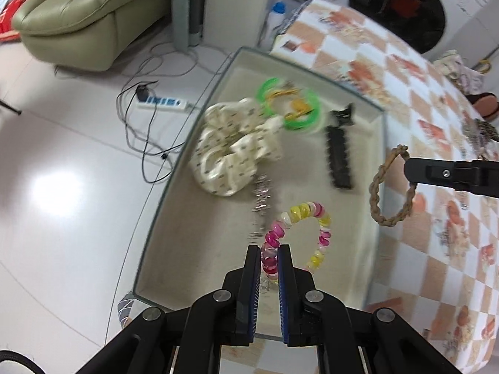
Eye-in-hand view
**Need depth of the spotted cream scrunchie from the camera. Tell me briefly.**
Depth: 21.9 cm.

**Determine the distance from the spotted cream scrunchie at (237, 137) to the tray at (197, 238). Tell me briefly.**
I'd say 10.4 cm.

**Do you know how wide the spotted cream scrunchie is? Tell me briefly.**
7.7 cm, roughly.

